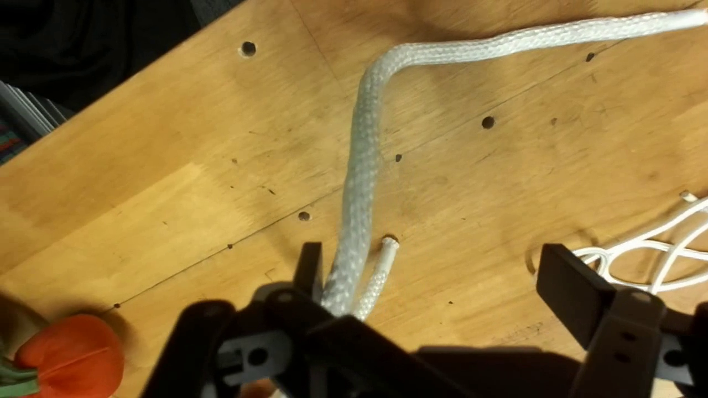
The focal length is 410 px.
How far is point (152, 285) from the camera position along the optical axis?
0.362 m

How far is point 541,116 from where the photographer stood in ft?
0.976

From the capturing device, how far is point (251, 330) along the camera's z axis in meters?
0.110

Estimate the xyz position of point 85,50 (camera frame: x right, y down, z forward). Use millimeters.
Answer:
(-687, -386, 1033)

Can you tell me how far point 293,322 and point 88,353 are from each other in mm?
320

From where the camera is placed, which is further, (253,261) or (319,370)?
(253,261)

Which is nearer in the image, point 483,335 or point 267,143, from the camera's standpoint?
point 267,143

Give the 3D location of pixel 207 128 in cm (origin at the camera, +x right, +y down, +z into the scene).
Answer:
(-10.6, -5.2, 29.0)

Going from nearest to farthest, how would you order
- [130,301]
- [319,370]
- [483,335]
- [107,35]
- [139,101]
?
[319,370], [139,101], [130,301], [483,335], [107,35]

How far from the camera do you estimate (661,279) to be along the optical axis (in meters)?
0.371

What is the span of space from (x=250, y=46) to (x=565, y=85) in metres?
0.218

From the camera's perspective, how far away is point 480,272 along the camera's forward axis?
0.374 m

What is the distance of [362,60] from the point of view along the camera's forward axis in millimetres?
271

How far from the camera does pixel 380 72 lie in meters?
0.249

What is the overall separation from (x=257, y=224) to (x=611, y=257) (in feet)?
1.028

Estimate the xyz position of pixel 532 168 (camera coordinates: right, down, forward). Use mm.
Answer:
(140, -26, 320)

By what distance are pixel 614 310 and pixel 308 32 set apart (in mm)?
228

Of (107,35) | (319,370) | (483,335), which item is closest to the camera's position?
(319,370)

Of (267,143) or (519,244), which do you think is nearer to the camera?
(267,143)

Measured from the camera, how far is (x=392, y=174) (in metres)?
0.317

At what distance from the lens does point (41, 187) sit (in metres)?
0.308

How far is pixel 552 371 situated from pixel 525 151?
0.823ft

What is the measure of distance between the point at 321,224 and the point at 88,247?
0.638 ft
